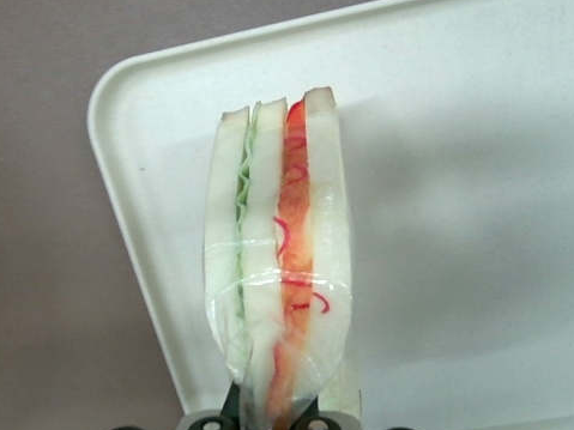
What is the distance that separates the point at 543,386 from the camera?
0.861 feet

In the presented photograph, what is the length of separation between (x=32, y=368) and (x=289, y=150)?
23.4cm

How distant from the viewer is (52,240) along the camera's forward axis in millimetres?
269

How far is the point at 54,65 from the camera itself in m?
0.244

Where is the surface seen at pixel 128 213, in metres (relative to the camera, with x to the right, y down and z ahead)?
(-0.084, 0.000, 0.252)

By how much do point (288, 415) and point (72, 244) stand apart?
19.4cm

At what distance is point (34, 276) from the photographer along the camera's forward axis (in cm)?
27.6

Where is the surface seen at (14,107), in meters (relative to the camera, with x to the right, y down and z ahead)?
(-0.140, -0.056, 0.251)

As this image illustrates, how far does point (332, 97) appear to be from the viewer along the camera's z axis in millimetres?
181

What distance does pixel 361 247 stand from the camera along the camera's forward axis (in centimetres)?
25.0

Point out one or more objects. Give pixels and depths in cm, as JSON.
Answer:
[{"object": "tray", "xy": [502, 211], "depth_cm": 23.9}, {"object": "sandwich", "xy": [281, 259], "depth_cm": 14.4}]

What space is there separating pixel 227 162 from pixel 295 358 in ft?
0.260

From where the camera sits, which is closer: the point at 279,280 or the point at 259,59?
the point at 279,280

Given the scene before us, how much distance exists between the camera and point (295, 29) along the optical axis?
0.220m

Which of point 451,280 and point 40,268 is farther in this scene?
point 40,268

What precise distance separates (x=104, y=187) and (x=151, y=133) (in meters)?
0.041

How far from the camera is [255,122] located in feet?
0.602

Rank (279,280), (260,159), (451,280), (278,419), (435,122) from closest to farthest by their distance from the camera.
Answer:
(278,419) < (279,280) < (260,159) < (435,122) < (451,280)
